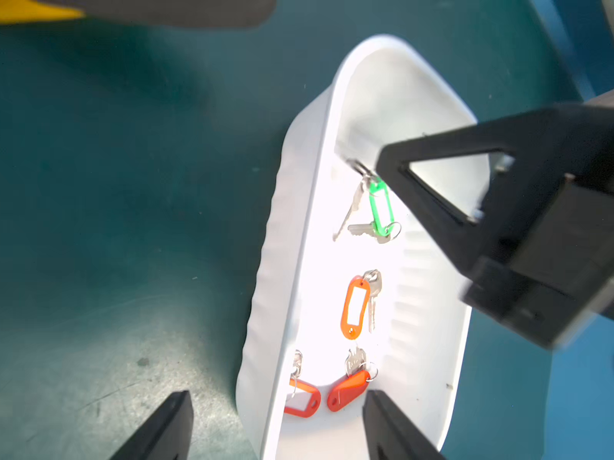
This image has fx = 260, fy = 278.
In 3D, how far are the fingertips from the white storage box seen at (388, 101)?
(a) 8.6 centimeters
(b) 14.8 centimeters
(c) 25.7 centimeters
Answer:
(b) 14.8 centimeters
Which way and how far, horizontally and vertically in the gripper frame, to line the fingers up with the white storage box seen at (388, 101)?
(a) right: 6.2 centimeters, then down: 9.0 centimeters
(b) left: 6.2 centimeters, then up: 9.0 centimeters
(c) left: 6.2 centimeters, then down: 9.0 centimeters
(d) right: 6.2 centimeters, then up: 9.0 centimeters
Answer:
(d) right: 6.2 centimeters, then up: 9.0 centimeters
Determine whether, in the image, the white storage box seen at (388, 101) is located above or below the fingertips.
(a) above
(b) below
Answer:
(a) above
